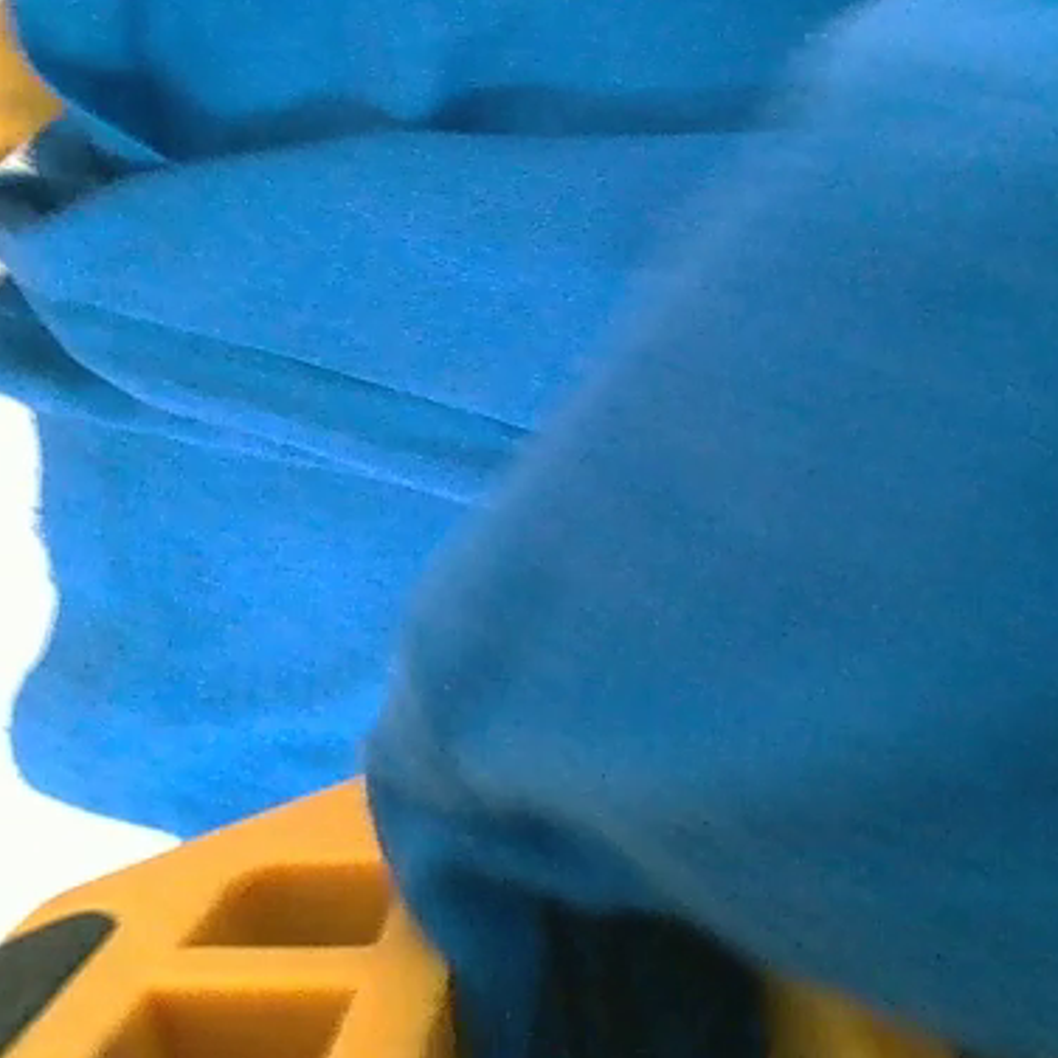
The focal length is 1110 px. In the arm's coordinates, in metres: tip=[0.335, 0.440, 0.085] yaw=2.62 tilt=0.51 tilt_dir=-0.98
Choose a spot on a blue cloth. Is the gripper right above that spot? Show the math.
Blue cloth: at (991, 614)
Going straight down, the gripper lands at: (842, 543)
Error right in the image ≈ 0.029 m
Error up in the image ≈ 0.029 m, after correcting for the viewing angle (in raw pixels, the point is below the landing spot)
Image right, in the arm's axes = (cos(yaw), sin(yaw)) = (cos(2.62), sin(2.62)) = (-0.867, 0.498)
Image up, in the arm's axes = (-sin(yaw), cos(yaw)) = (-0.498, -0.867)
Move = error right · image right + error up · image up = 0.029 · (-0.867, 0.498) + 0.029 · (-0.498, -0.867) = (-0.040, -0.011) m
Target = tip + move = (0.335, 0.440) + (-0.040, -0.011) = (0.295, 0.429) m
Length of the move = √((-0.040)² + (-0.011)²) = 0.041 m
Lined up (within 0.02 m)? 0.041 ≥ 0.02, so no
